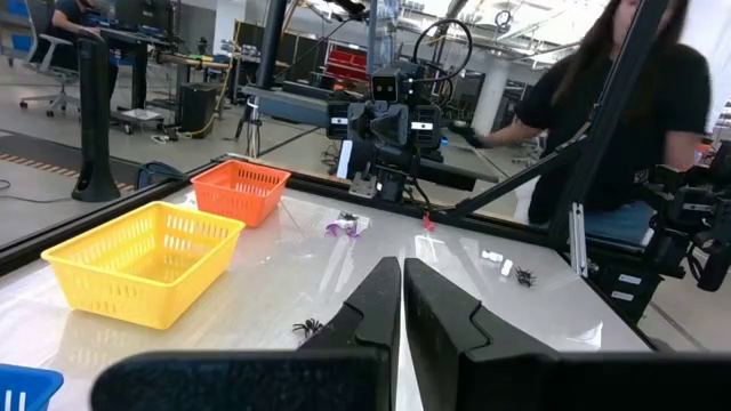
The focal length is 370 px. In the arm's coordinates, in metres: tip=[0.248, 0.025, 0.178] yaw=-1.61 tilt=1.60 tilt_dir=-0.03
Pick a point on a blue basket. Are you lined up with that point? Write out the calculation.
Blue basket: pixel (31, 384)
Where the gripper would land, going straight down: below the picture
Gap right in the picture ≈ -0.164 m
Gap up in the picture ≈ 0.058 m
Picture right, in the arm's axes = (cos(yaw), sin(yaw)) = (cos(-1.61), sin(-1.61)) = (-0.039, -0.999)
Picture up, in the arm's axes = (-sin(yaw), cos(yaw)) = (0.999, -0.039)
Move = gap right × picture right + gap up × picture up = -0.164 × (-0.039, -0.999) + 0.058 × (0.999, -0.039) = (0.064, 0.162) m
New position = tip + move = (0.248, 0.025) + (0.064, 0.162) = (0.312, 0.187) m
Length of the move = √(0.064² + 0.162²) = 0.174 m
Lined up (within 0.02 m)? 0.174 ≥ 0.02, so no
